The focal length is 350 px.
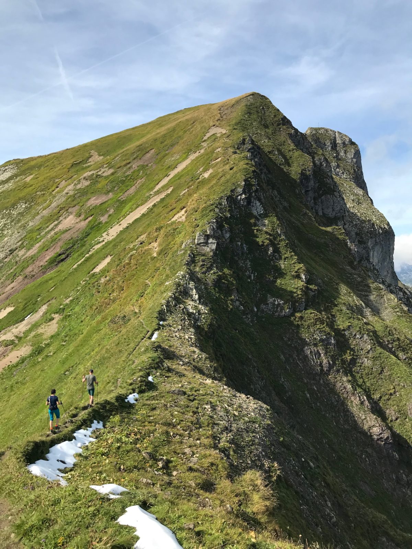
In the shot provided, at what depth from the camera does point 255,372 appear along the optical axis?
37.2 metres

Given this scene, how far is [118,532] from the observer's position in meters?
9.37

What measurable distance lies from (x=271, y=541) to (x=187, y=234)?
4168 centimetres

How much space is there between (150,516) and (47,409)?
26.8m

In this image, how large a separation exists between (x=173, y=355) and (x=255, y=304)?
76.0 ft

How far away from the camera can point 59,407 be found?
30.9 meters

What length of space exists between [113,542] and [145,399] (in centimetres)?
1292

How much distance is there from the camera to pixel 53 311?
57.6 metres

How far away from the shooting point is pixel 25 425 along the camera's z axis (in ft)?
107

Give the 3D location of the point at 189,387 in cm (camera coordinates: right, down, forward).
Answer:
(-111, 773, 2402)

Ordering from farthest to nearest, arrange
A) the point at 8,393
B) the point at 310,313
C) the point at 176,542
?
1. the point at 310,313
2. the point at 8,393
3. the point at 176,542

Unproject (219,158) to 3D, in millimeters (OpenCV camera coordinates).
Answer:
(2899, -24303, 73250)

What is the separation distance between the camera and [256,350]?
41281 millimetres

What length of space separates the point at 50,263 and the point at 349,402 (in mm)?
66444

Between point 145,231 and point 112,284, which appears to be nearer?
point 112,284

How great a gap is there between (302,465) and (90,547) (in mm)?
18699

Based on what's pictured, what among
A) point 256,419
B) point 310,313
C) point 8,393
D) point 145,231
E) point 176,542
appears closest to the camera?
point 176,542

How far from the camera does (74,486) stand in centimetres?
1185

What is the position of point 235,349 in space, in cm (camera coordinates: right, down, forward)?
(307, 791, 3722)

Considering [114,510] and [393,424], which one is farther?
[393,424]

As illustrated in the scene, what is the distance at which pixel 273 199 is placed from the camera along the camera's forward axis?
70.9 m

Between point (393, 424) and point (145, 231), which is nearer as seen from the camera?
point (393, 424)

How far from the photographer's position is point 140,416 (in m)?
19.7
